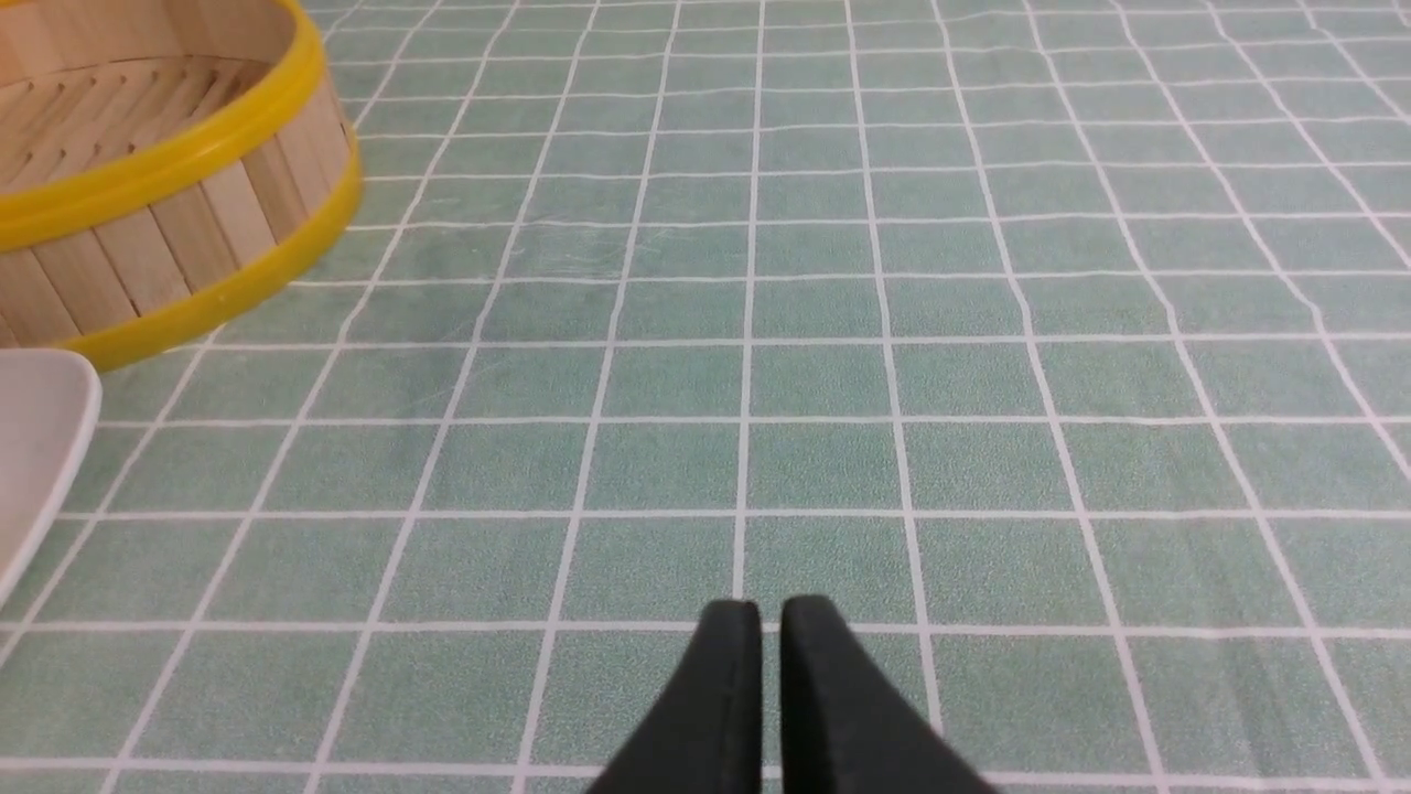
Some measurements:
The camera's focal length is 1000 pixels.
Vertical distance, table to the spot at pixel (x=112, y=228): 0.05 meters
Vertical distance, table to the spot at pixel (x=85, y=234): 0.05 meters
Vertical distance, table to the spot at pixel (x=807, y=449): 0.00 meters
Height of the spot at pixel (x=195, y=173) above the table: 0.06 meters
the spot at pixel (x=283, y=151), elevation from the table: 0.05 meters
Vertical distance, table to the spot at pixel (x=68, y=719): 0.00 meters
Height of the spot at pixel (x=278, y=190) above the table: 0.03 meters
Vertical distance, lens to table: 0.22 meters
